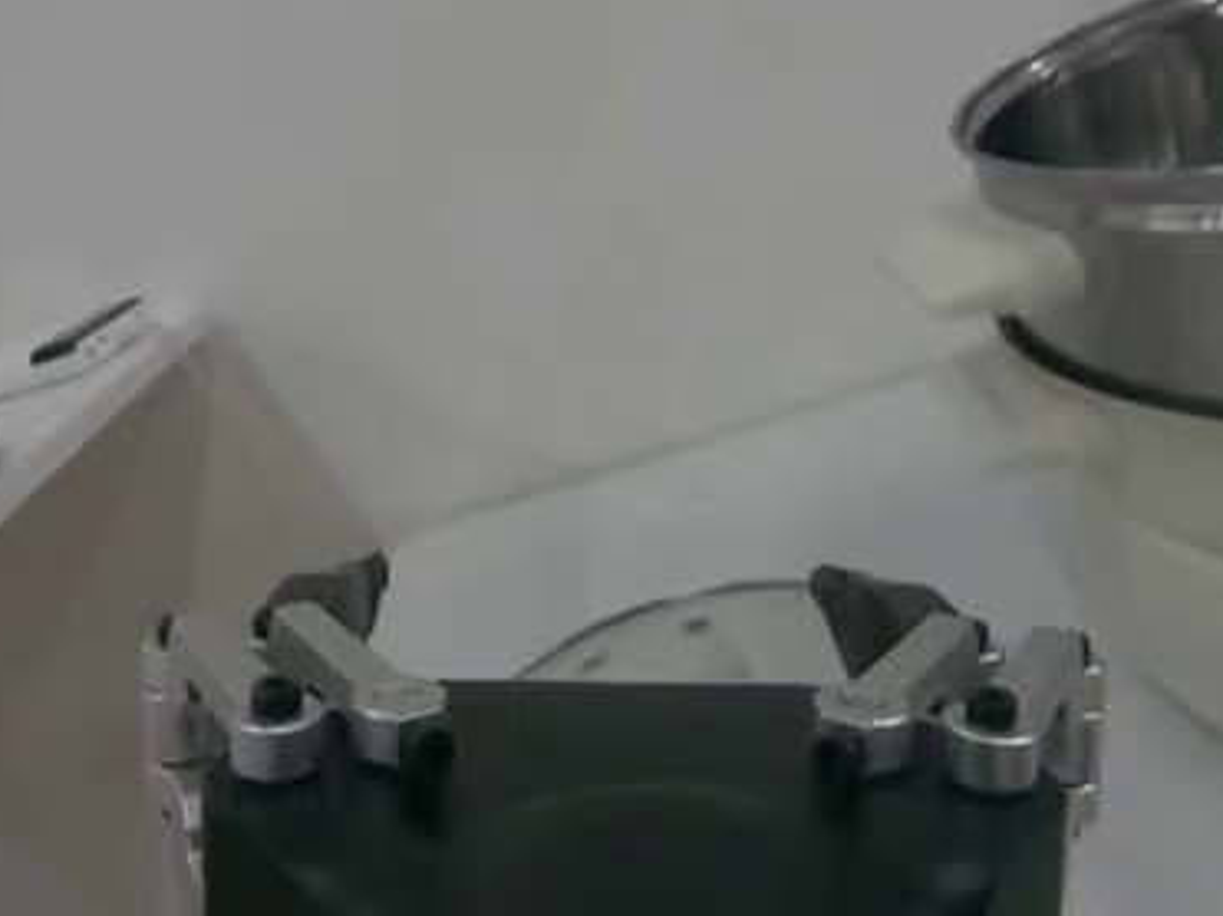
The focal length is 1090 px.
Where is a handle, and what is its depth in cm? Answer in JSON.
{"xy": [977, 261], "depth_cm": 34.5}
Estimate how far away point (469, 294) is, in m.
0.72
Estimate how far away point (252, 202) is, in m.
0.71
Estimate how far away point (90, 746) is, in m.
0.87
